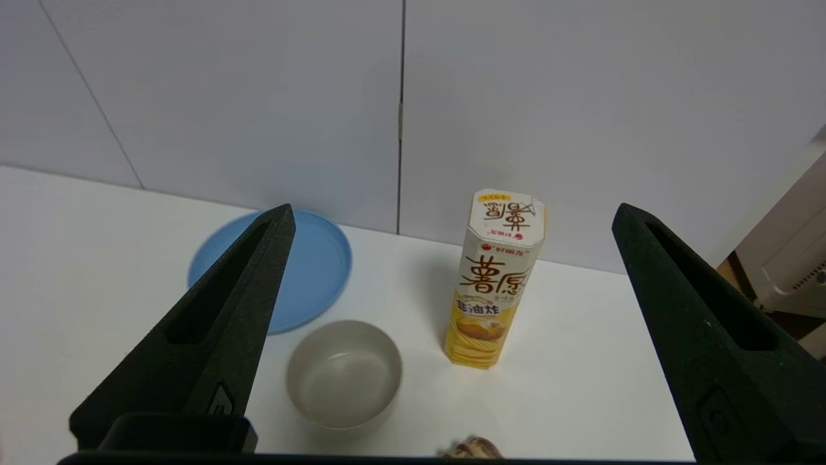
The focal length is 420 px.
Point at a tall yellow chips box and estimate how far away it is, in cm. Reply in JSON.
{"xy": [506, 225], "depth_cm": 32.6}
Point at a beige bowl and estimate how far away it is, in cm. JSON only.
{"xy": [345, 359], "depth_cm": 46.7}
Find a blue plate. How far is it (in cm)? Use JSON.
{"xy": [319, 262], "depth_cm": 56.8}
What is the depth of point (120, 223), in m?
0.61
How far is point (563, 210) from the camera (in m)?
0.53
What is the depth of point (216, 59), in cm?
46.1
